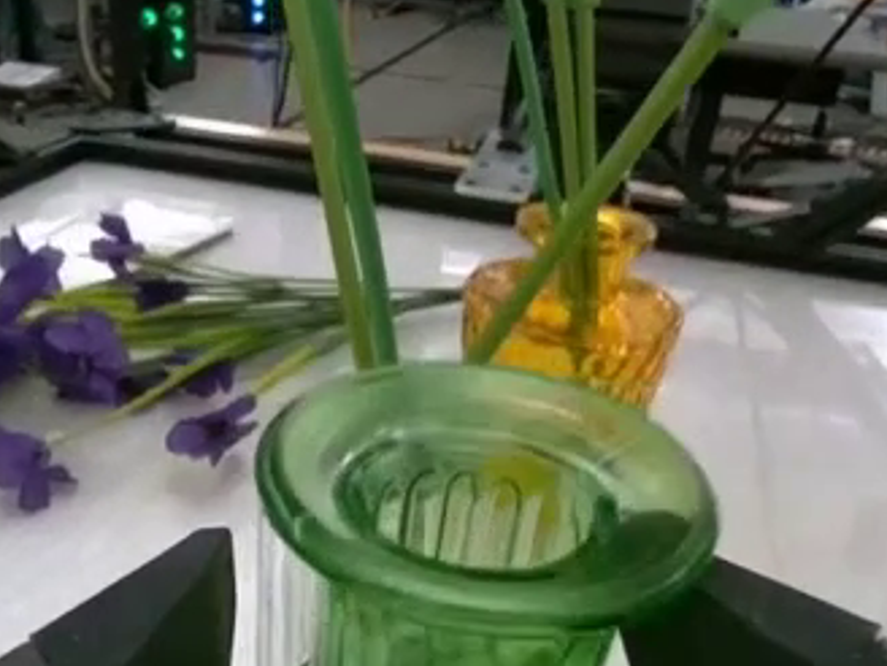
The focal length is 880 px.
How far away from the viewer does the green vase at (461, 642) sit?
8.3 centimetres.
